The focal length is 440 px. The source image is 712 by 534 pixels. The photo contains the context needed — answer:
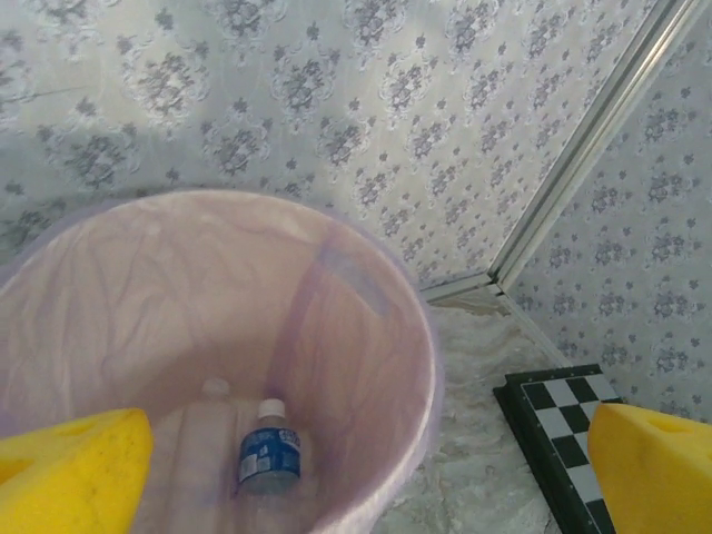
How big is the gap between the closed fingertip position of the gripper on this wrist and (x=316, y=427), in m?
0.427

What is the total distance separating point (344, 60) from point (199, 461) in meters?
0.442

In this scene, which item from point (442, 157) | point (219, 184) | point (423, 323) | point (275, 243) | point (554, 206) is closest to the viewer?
point (423, 323)

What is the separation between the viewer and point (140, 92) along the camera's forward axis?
329 mm

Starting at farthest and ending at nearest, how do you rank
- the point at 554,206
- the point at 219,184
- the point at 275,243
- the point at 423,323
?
the point at 554,206 > the point at 219,184 > the point at 275,243 > the point at 423,323

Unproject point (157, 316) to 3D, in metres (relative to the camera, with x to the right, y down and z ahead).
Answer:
(-0.184, 0.044, 0.392)

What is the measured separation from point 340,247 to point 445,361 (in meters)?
0.373

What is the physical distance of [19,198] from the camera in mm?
339

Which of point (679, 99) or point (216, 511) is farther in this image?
point (679, 99)

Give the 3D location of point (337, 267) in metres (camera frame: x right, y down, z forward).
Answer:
(-0.021, 0.000, 0.378)

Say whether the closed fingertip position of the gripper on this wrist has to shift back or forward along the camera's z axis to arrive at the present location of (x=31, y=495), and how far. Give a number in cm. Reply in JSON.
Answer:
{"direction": "back", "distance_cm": 3.1}

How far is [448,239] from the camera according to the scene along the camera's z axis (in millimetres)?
714

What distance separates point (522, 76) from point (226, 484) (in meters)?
0.581

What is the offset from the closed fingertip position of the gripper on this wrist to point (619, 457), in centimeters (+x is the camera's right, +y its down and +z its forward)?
(4.8, 0.2, -1.0)

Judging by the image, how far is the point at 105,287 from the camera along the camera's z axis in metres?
0.329

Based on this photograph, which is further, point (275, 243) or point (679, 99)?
point (679, 99)

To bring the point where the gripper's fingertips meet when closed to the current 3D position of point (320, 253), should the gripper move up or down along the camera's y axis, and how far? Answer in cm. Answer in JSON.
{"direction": "up", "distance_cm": 4.8}

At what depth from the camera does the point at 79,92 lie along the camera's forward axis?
30.9 cm

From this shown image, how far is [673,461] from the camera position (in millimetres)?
69

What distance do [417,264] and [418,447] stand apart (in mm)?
497

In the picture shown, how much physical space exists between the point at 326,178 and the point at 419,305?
0.745 ft

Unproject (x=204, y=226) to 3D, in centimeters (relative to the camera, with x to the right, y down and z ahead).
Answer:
(-13.0, -3.4, 36.0)

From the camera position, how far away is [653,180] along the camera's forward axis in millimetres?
619

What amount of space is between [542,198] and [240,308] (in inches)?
22.01

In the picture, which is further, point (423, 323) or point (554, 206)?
point (554, 206)

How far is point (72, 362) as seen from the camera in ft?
1.027

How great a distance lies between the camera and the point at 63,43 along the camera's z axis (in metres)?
0.285
